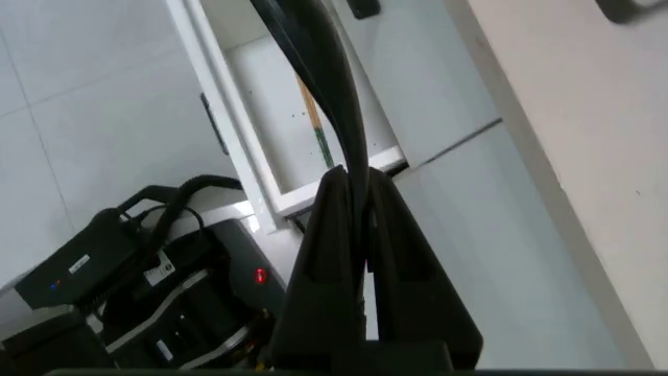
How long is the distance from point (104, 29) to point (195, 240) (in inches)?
29.27

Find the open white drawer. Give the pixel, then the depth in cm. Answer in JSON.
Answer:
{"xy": [225, 124], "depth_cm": 39.8}

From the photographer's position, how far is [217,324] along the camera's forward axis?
70.0 cm

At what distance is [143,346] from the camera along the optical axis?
61.3cm

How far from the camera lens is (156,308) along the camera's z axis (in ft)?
2.271

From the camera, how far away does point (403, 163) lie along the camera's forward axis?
17.31 inches

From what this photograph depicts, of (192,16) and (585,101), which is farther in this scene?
(192,16)

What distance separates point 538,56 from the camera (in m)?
0.154

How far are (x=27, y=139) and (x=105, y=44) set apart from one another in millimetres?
352

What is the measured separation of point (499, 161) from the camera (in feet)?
0.678

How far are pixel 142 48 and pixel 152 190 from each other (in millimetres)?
506

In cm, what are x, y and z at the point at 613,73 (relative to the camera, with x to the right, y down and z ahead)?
(13.2, -5.4, 15.4)

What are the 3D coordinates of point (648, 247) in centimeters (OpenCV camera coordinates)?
(14.0, 2.6, 14.6)

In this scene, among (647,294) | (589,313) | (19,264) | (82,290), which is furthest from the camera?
(19,264)

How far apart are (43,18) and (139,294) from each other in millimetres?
901

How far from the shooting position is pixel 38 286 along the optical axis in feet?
2.001

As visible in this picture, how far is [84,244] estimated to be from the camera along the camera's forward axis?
625 millimetres

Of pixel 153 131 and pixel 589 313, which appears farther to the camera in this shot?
pixel 153 131

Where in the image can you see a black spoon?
(312, 63)
